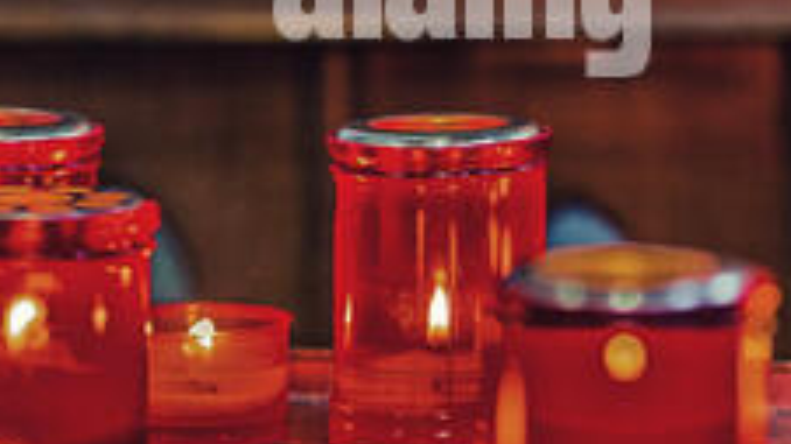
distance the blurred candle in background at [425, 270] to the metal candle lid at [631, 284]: 16 centimeters.
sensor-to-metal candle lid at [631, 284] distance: 73 centimeters.
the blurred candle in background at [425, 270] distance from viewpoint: 87 centimeters.
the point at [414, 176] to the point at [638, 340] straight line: 16 centimeters.
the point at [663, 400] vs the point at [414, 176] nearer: The point at [663, 400].
